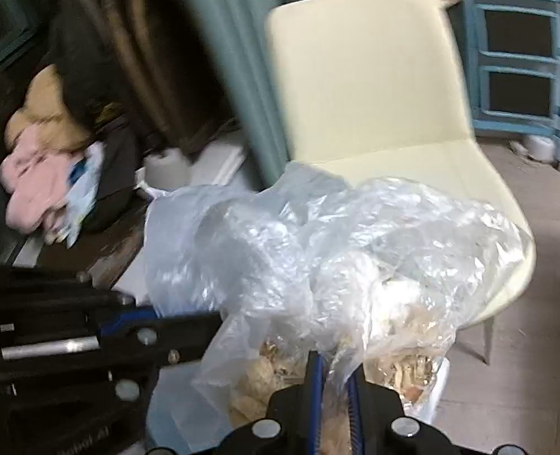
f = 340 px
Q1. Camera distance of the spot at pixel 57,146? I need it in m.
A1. Estimated at 0.598 m.

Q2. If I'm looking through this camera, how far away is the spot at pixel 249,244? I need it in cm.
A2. Around 13.0 cm.

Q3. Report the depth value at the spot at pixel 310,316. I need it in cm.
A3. Roughly 11.1 cm.

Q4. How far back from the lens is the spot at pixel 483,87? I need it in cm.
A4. About 105.4 cm from the camera.

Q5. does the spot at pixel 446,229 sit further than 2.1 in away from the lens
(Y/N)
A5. Y

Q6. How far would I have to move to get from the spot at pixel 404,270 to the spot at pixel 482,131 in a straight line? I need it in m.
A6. Best guess: 1.518 m.

